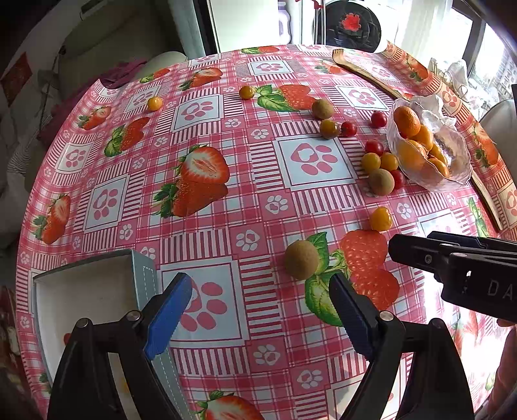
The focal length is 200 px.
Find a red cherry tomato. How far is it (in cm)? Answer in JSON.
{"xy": [379, 120], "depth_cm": 19.9}
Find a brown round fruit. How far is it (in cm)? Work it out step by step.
Pixel: (302, 258)
Opposite edges: (284, 260), (319, 260)
Size in pixels = 319 − 284 = 35 px
Physical size ≈ 2.4 cm
Depth = focal length × physical size ÷ size in pixels = 200 × 2.4 ÷ 35 = 13.7 cm
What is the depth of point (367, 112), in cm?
22.4
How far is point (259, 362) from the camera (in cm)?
12.3
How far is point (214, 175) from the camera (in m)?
0.191
